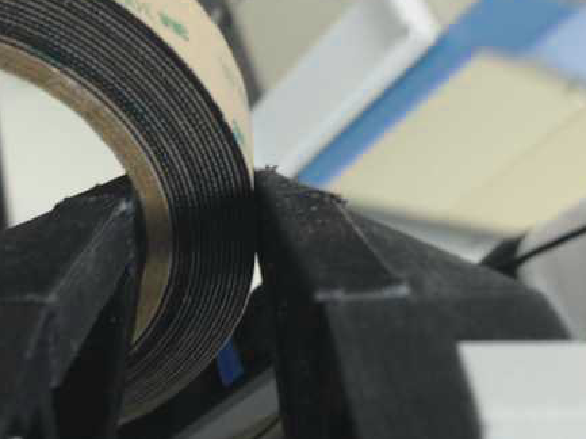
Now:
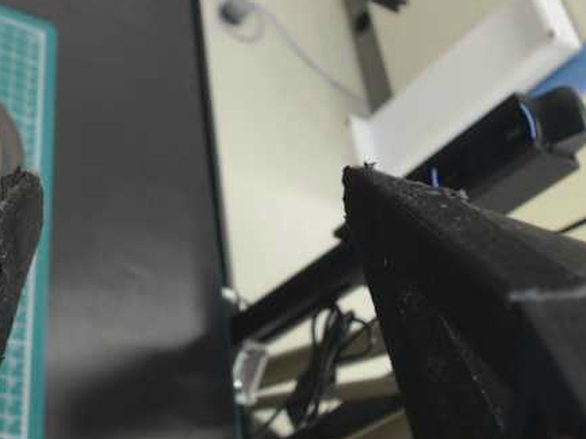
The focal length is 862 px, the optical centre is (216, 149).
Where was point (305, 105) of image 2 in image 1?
hidden
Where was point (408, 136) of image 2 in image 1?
[279, 140]
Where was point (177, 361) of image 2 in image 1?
out of view
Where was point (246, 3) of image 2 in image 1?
hidden
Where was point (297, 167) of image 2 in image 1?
hidden
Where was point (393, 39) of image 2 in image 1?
[258, 38]
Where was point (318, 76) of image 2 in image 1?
hidden
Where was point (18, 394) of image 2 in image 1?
out of view
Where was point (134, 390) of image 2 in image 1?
out of view
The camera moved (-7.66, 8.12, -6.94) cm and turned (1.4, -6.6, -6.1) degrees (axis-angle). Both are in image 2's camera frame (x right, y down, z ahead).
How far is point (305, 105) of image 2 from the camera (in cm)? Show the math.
Match in image 1: hidden, so can't triangulate
Estimated depth ≈ 205.9 cm
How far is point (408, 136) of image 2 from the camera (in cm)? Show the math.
Match in image 1: (279, 140)
Lens distortion: small
Corrected for the turn = (279, 140) rotated by (-1.4, 6.6, 6.1) degrees = (379, 173)
Parallax in y = 173 − 136 = 37 px
Pixels from centre = 173 − 149 = 24 px
Depth = (focal length × move down − pixels from centre × move ahead) ÷ parallax = (862 × 8.12 − 24 × (-6.94)) ÷ 37 = (6999.44 − (-166.56)) ÷ 37 = 7166 ÷ 37 = 193.7 cm
